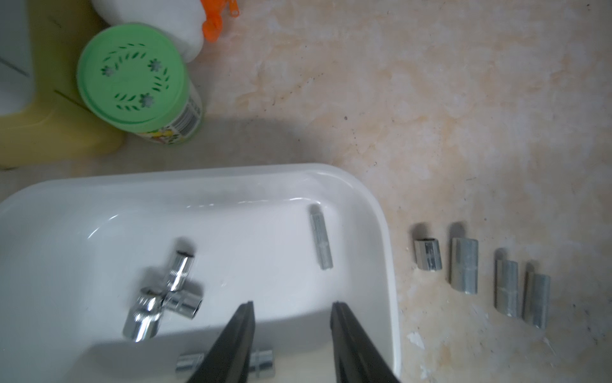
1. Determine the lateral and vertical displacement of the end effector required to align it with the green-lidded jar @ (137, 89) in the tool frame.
It's 11.1 cm left and 8.0 cm up.
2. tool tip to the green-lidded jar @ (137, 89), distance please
16.9 cm, roughly.
